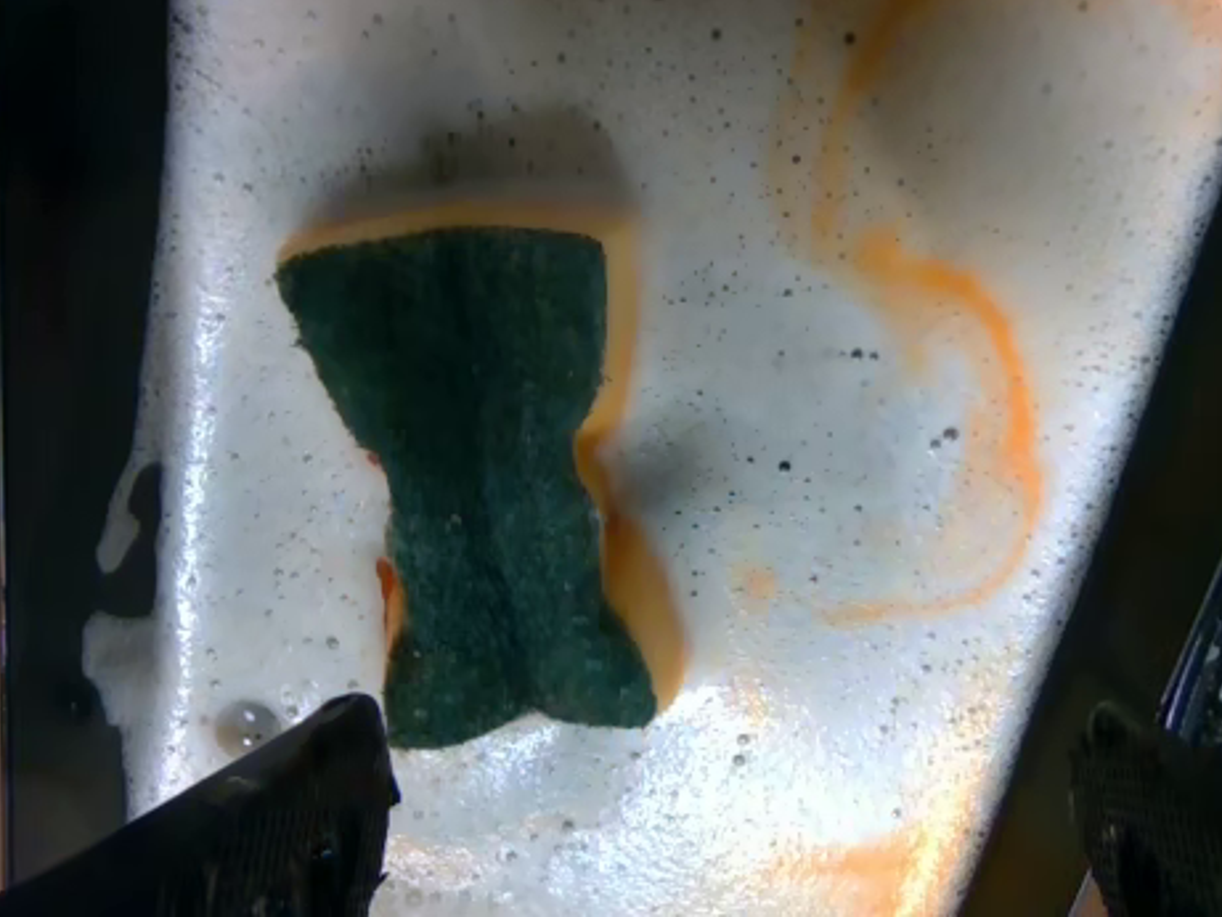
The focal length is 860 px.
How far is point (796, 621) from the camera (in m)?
0.180
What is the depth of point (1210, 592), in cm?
17.9
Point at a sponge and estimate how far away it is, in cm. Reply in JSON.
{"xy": [446, 303], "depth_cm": 12.2}
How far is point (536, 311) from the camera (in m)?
0.124
